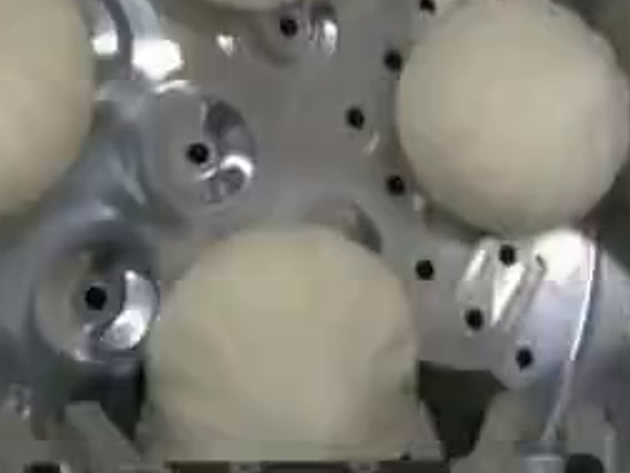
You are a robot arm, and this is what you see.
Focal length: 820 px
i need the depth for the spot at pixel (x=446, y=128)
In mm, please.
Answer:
247 mm
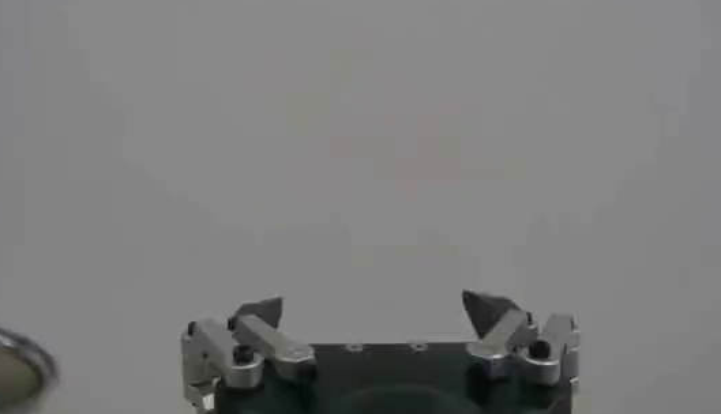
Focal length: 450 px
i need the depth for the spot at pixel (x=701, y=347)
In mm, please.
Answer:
543 mm
